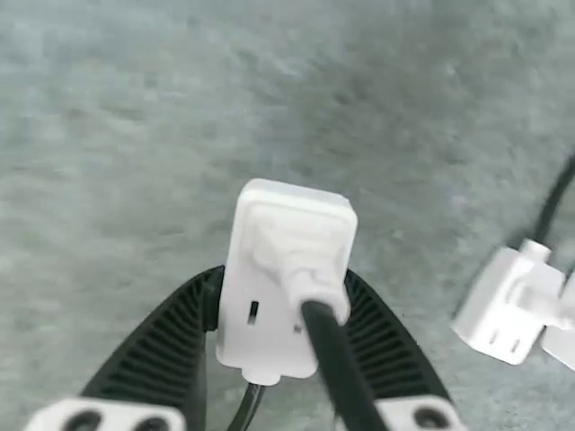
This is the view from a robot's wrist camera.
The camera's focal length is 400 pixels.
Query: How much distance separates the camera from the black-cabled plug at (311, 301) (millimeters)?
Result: 90 mm
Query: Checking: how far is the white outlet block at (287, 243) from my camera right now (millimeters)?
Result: 108 mm
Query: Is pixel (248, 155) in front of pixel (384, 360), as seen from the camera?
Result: no
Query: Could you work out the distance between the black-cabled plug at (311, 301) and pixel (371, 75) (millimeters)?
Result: 124 mm
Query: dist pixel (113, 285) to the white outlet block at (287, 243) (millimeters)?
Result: 124 mm
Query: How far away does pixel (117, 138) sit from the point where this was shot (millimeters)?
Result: 179 mm
